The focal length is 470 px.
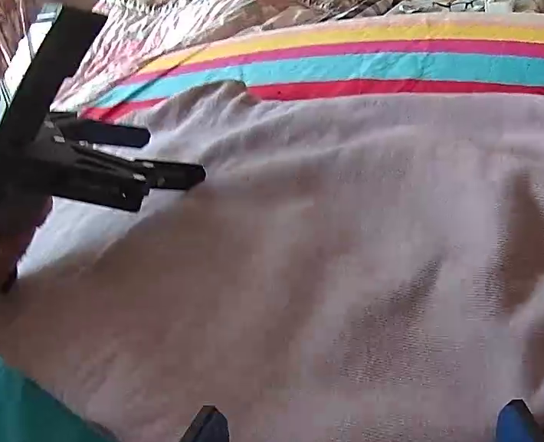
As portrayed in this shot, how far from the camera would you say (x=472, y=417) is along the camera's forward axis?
114 mm

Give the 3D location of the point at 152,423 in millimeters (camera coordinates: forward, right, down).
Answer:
(171, -50, 77)

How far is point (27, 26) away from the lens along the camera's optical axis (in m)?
2.118

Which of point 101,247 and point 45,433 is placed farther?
point 101,247

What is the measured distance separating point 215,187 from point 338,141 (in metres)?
0.080

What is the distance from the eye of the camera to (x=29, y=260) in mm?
326

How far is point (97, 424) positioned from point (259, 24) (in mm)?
1388

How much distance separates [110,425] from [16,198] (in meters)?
0.167

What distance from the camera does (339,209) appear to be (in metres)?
0.219

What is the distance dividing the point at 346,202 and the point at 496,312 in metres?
0.099

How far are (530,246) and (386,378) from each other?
70mm

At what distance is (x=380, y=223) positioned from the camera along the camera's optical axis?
199 millimetres

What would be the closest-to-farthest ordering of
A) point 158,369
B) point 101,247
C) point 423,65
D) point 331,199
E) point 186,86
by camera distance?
point 158,369, point 331,199, point 101,247, point 423,65, point 186,86

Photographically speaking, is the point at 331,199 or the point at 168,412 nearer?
the point at 168,412

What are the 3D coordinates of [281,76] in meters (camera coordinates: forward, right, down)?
(0.466, 0.005, -0.146)

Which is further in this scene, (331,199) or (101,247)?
(101,247)

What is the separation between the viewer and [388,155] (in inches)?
9.09

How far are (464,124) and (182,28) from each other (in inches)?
61.19

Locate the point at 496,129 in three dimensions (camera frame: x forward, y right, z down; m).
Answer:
(0.227, 0.116, -0.052)

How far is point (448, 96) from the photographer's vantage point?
0.916ft

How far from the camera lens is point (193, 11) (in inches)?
63.20

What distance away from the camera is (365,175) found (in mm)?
228

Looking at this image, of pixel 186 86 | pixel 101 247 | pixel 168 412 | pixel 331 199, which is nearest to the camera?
pixel 168 412
